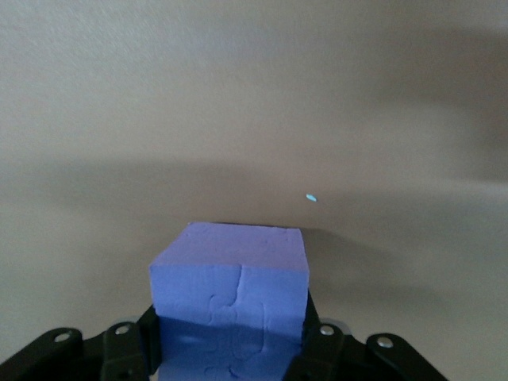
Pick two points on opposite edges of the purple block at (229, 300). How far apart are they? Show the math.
Real size: about 6.1 cm
Endpoints: (153, 301), (307, 300)
Size in pixels = sqrt((307 - 153)^2 + (301 - 300)^2) = 154 px
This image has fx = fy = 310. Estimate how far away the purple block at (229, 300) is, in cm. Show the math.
Distance from the camera = focal length * real size / size in pixels = 310 * 6.1 / 154 = 12.3 cm
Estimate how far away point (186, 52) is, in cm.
16.4
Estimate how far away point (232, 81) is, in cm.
16.6
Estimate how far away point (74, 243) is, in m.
0.197
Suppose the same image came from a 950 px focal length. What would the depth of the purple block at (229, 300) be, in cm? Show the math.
Distance from the camera = focal length * real size / size in pixels = 950 * 6.1 / 154 = 37.6 cm
